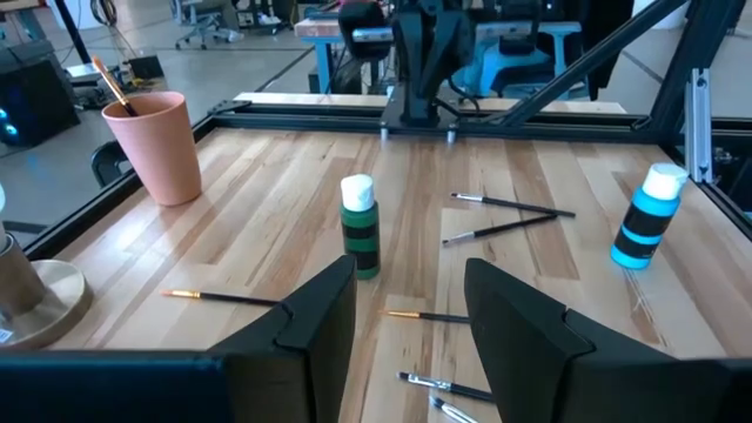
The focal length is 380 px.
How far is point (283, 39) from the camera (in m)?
4.994
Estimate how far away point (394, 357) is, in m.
0.294
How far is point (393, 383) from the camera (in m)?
0.277
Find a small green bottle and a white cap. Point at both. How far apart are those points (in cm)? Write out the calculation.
Small green bottle: at (358, 209), depth ≈ 31.8 cm
White cap: at (356, 186), depth ≈ 31.2 cm
Difference across the image ≈ 1.9 cm
Depth difference = 31.8 − 31.2 = 0.6 cm
Straight-line distance = √(difference across the image² + depth difference²) = √(1.9² + 0.6²) = 2.0 cm
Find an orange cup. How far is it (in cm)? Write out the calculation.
Position in the image: (153, 134)
Opposite edges: (141, 95), (166, 204)
Span in pixels = √((166 − 141)² + (204 − 95)²) = 112 px
True span ≈ 13.2 cm
Depth = focal length × true span ÷ span in pixels = 380 × 13.2 ÷ 112 = 44.8 cm
